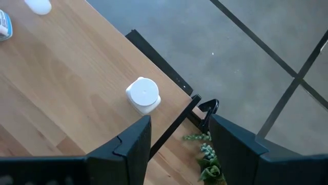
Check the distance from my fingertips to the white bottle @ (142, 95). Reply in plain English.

The white bottle @ (142, 95) is located 0.123 m from the end effector's fingertips.

